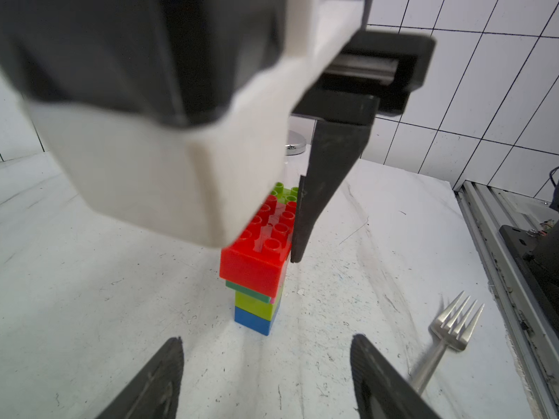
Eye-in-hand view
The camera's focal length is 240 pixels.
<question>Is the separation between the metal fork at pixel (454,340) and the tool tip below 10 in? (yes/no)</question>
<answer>yes</answer>
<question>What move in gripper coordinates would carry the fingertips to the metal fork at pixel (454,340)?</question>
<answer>right by 6.4 in, then down by 3.7 in, then forward by 2.8 in</answer>
